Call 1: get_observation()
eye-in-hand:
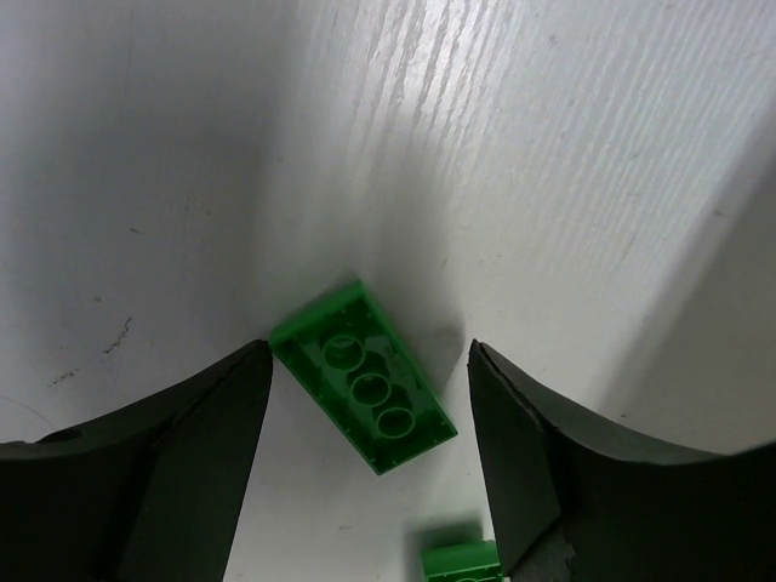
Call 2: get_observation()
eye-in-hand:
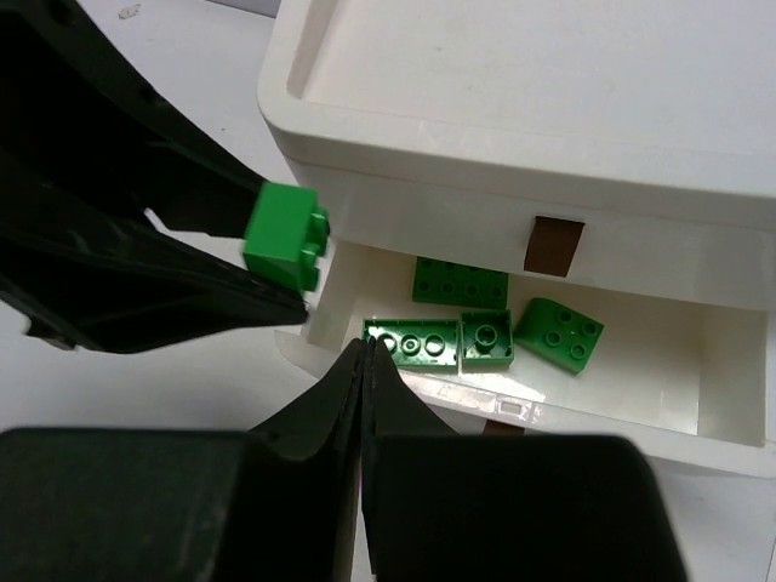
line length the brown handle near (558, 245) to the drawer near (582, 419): 0.09m
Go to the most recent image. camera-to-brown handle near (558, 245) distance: 0.21m
